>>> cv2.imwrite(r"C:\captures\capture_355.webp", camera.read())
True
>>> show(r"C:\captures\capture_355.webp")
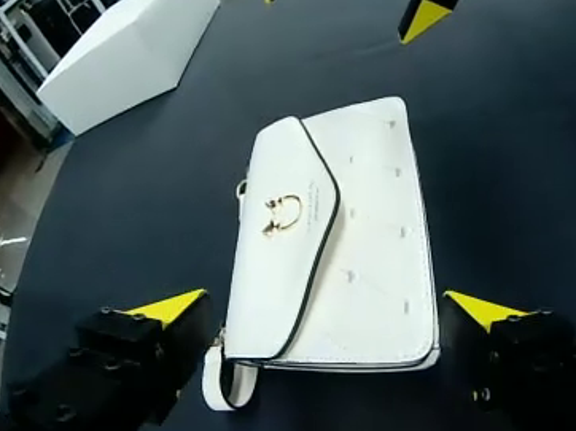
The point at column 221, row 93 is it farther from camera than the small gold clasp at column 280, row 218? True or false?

true

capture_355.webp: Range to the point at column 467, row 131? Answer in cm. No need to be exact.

28 cm.

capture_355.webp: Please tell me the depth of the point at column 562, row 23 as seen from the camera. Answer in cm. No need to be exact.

I'd say 29 cm.

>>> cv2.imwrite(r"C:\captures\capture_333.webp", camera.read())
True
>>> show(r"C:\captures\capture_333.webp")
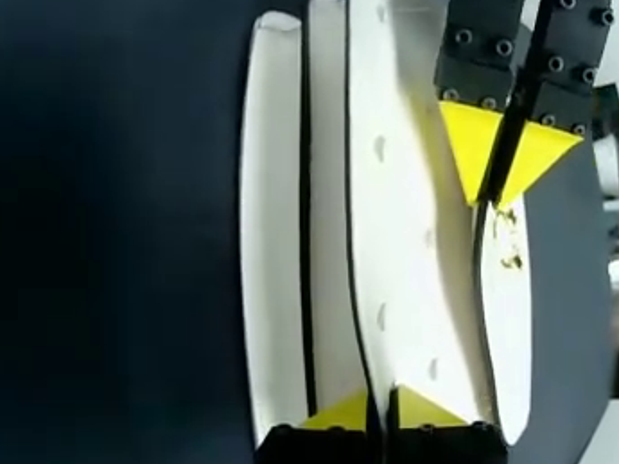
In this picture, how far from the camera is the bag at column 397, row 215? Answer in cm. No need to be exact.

Estimated at 12 cm.

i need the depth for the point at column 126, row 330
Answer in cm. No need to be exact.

11 cm or so.

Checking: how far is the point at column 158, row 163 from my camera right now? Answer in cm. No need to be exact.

12 cm, roughly.

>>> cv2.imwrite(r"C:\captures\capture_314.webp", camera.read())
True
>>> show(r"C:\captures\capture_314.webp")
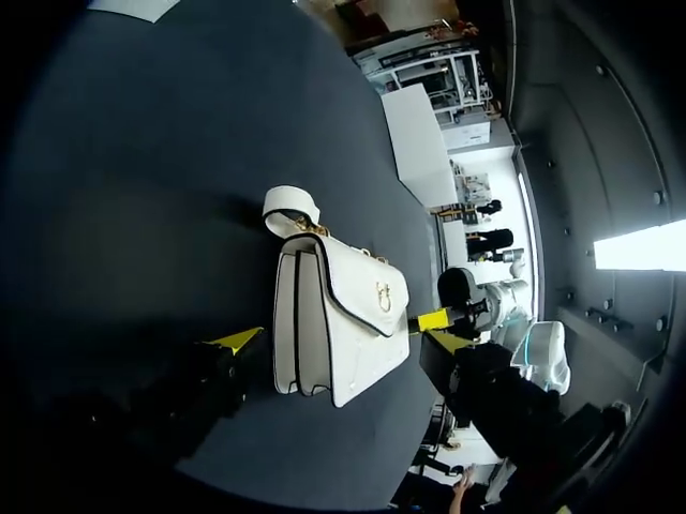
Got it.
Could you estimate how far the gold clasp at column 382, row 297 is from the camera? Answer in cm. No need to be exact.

Roughly 23 cm from the viewpoint.

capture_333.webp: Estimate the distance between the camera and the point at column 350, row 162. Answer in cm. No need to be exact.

Around 10 cm.

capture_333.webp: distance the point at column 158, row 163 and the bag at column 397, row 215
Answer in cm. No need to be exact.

Roughly 8 cm in a straight line.

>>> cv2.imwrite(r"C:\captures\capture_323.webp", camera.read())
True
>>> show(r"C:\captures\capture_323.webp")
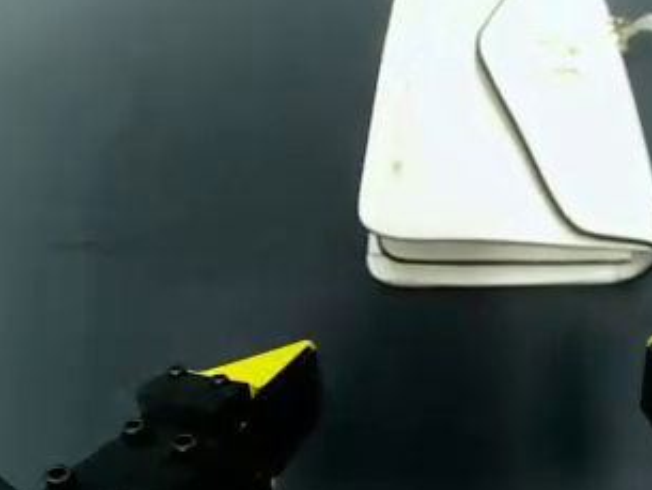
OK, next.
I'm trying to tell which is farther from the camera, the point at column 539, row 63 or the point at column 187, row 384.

The more distant is the point at column 539, row 63.

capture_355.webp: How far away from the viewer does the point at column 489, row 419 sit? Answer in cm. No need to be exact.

Estimated at 16 cm.

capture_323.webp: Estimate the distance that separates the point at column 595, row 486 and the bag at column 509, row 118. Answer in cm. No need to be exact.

Around 18 cm.

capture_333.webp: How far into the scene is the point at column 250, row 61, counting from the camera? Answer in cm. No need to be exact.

15 cm or so.

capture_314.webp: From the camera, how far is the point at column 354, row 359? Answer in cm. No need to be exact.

Roughly 17 cm from the viewpoint.

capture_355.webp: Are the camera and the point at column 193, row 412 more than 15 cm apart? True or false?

true

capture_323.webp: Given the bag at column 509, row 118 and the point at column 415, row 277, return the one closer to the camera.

Looks like the bag at column 509, row 118.

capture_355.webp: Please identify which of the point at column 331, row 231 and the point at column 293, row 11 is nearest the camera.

The nearer one is the point at column 331, row 231.

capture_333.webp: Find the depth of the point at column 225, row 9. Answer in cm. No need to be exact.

Its depth is about 14 cm.

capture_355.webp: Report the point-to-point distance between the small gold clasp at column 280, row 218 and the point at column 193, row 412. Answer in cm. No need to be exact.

It comes to 18 cm.

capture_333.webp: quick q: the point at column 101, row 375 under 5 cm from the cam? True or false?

false

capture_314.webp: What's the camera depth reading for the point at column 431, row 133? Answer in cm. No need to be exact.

Estimated at 53 cm.

